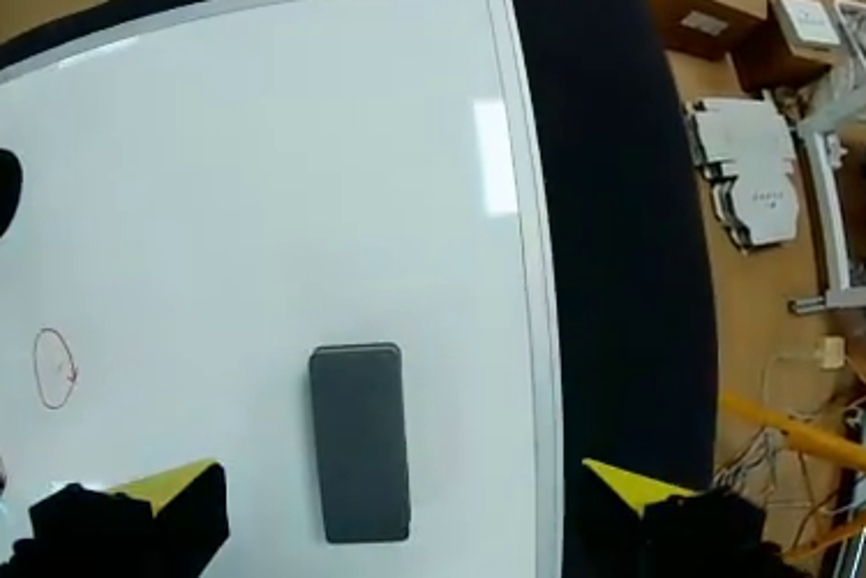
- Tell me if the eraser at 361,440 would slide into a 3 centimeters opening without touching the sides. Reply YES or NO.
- NO.
